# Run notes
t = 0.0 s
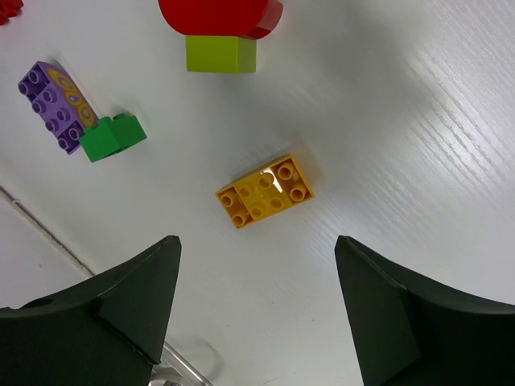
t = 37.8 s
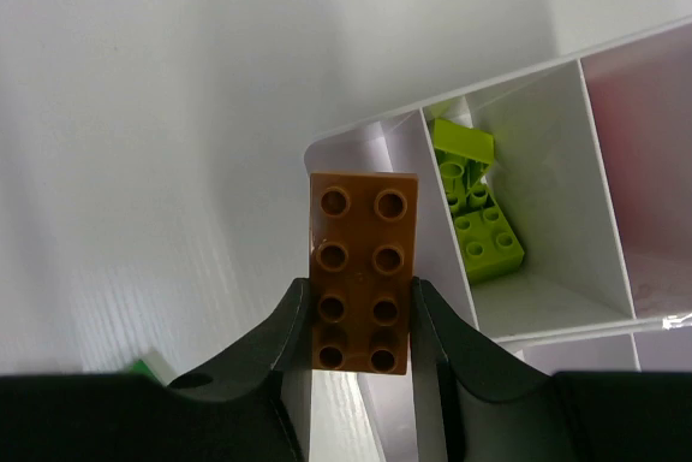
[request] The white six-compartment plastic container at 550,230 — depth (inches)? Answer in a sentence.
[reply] The white six-compartment plastic container at 550,230 appears at a camera distance of 8.2 in.
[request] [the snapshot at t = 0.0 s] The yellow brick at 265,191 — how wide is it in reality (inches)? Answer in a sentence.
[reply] The true width of the yellow brick at 265,191 is 1.3 in.
